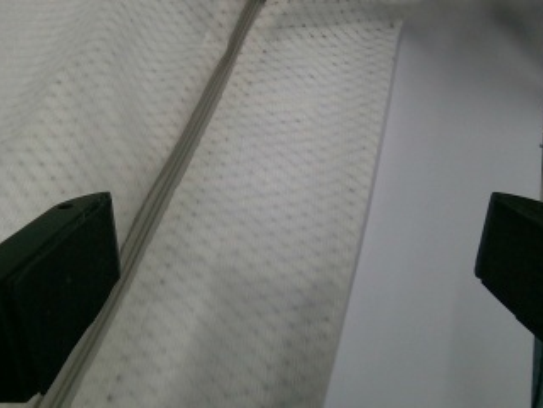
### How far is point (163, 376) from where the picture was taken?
0.131 metres

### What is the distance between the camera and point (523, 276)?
0.080 metres

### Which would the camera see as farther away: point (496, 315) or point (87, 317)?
point (496, 315)

